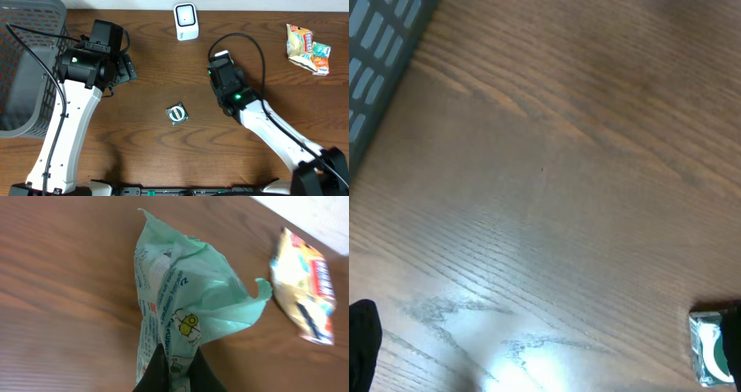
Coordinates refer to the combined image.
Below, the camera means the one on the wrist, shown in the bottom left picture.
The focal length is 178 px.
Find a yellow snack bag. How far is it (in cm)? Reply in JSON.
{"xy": [305, 289], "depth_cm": 34.2}
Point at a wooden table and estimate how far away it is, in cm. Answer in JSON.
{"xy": [60, 272], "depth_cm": 20.1}
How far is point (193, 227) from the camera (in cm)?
31.4
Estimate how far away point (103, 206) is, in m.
0.24
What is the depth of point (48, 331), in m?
0.18
